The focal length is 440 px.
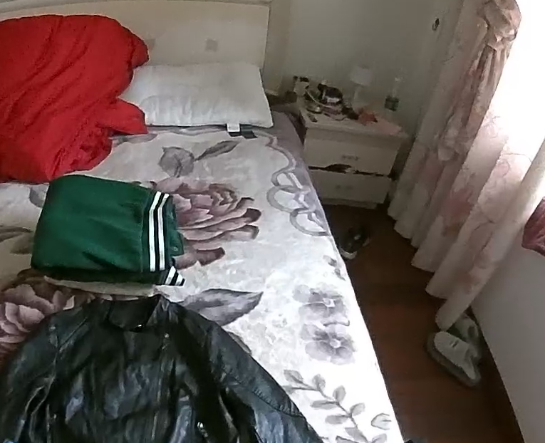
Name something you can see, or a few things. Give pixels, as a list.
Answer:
- black leather jacket [142, 409]
- nightstand [352, 145]

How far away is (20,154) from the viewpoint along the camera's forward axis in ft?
3.318

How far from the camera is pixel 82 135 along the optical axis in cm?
111.4

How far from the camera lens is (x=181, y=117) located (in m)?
1.251

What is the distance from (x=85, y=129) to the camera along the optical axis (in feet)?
3.681
